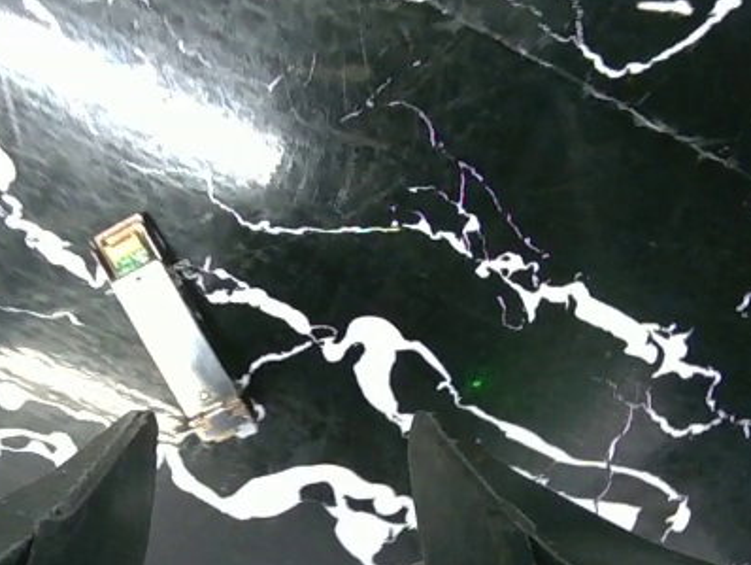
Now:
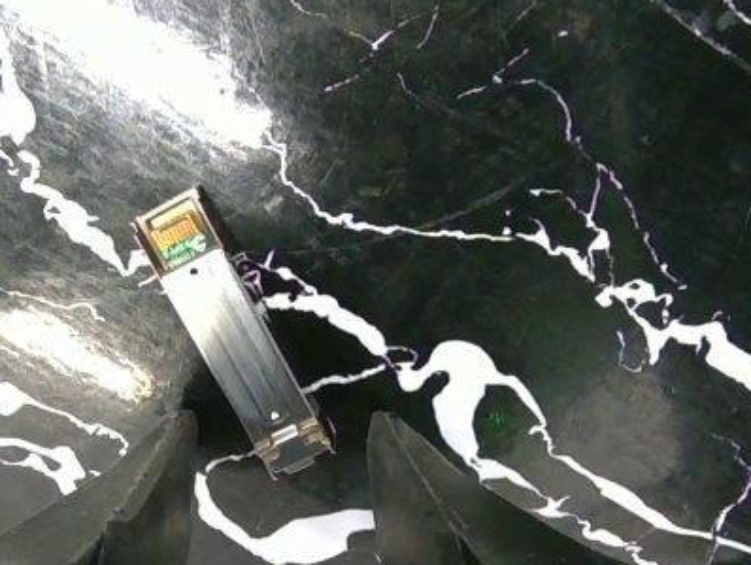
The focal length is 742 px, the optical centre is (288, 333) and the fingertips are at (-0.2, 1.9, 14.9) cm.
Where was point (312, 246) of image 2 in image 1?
[240, 250]
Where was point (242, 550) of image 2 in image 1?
[211, 509]
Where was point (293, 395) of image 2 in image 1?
[218, 377]
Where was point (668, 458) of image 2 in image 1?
[558, 400]
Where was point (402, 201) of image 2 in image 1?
[307, 207]
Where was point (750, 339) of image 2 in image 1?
[608, 293]
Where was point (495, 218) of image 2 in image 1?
[383, 213]
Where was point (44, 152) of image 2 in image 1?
[23, 195]
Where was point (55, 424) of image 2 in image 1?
[50, 414]
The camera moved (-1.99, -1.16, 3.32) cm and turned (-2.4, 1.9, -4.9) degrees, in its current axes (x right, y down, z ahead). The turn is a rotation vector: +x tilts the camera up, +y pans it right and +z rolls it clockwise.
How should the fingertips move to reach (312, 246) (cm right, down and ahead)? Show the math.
In image 1: (240, 250)
Lens distortion: small
With the camera's turn undone = (240, 250) rotated by (2.4, -1.9, 4.9) degrees = (224, 213)
Parallax in x = 224 − 312 = -88 px
Pixels from centre = 224 − 288 = -64 px
Depth = (focal length × move right − pixels from centre × move ahead) ÷ parallax = (742 × (-1.99) − (-64) × 3.32) ÷ (-88) = (-1476.58 − (-212.48)) ÷ (-88) = -1264.1 ÷ (-88) = 14.4 cm
Right of the camera = (x − centre x) × depth ÷ focal length = (312 − 288) × 14.4 ÷ 742 = 0.5 cm
Down from the camera = (y − centre y) × depth ÷ focal length = (246 − 333) × 14.4 ÷ 742 = -1.7 cm
Offset = (right, down, depth) − fingertips = (0.5, -1.7, 14.4) − (-0.2, 1.9, 14.9) = (0.7, -3.6, -0.5) cm
Is that point where the fingertips would close? no
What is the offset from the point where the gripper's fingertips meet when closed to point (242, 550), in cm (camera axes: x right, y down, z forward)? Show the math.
In image 1: (211, 509)
Lens distortion: small
With the camera's turn undone = (211, 509) rotated by (2.4, -1.9, 4.9) degrees = (173, 469)
Parallax in y = 469 − 550 = -81 px
Pixels from centre = 469 − 333 = 136 px
Depth = (focal length × move down − pixels from centre × move ahead) ÷ parallax = (742 × (-1.16) − 136 × 3.32) ÷ (-81) = (-860.72 − 451.52) ÷ (-81) = -1312.24 ÷ (-81) = 16.2 cm
Right of the camera = (x − centre x) × depth ÷ focal length = (242 − 288) × 16.2 ÷ 742 = -1.0 cm
Down from the camera = (y − centre y) × depth ÷ focal length = (550 − 333) × 16.2 ÷ 742 = 4.7 cm
Offset = (right, down, depth) − fingertips = (-1.0, 4.7, 16.2) − (-0.2, 1.9, 14.9) = (-0.8, 2.8, 1.3) cm
Is that point where the fingertips would close? no
